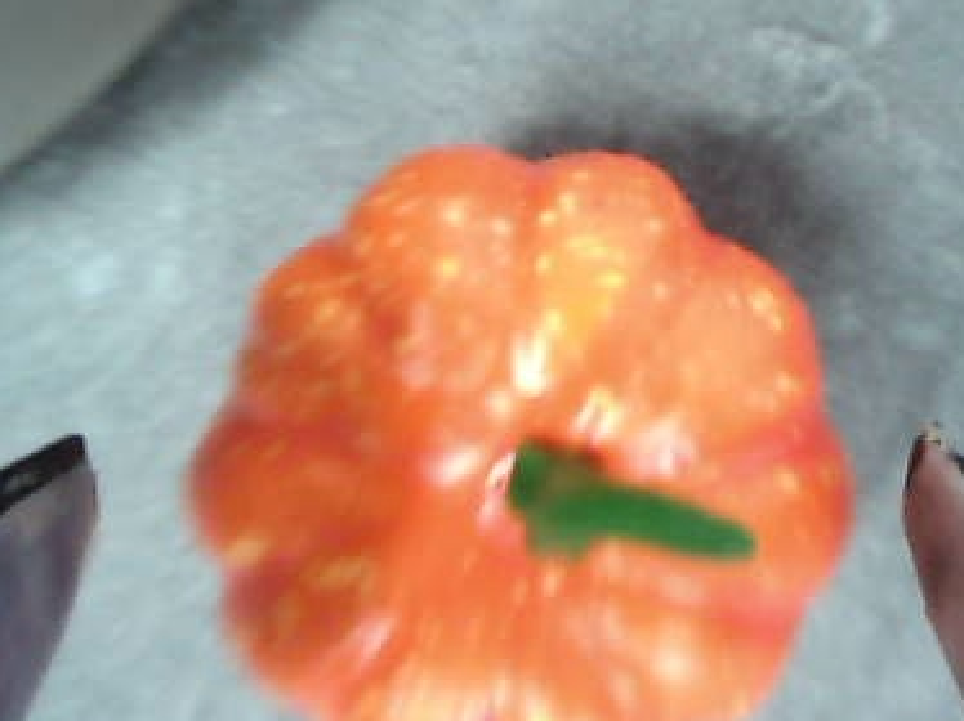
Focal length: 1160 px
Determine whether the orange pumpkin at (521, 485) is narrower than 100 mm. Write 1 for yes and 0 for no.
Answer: 1
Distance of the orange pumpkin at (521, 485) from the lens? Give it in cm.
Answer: 13
